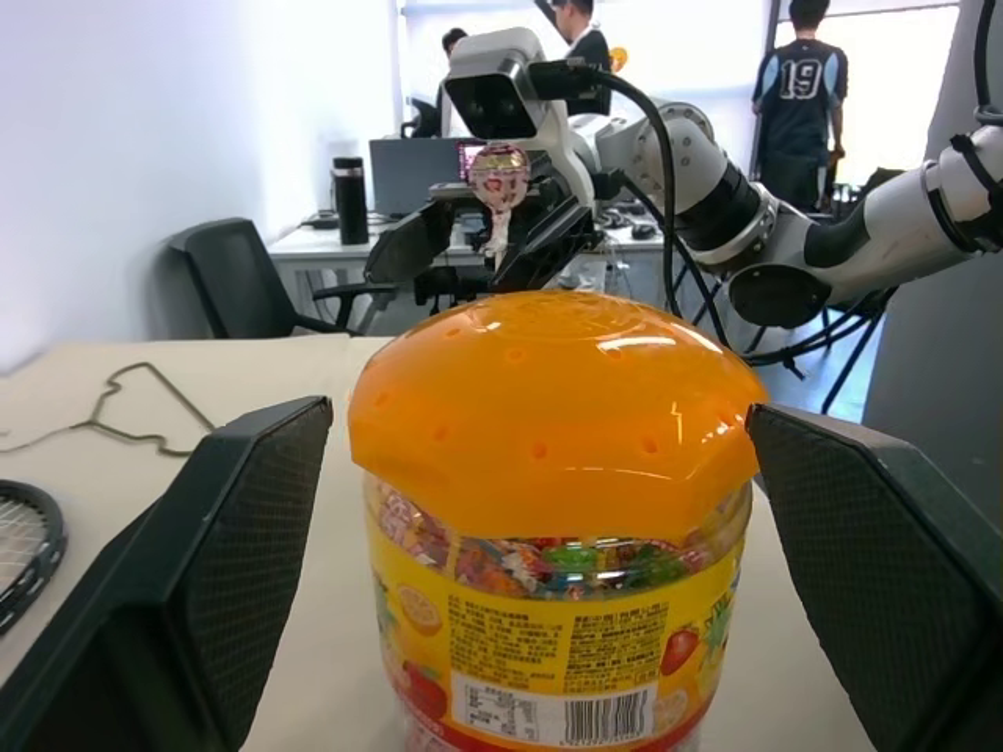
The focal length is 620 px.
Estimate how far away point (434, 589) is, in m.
0.174
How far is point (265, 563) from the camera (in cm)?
7.3
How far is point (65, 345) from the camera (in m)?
0.788
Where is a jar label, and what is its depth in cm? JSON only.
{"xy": [547, 666], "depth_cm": 17.1}
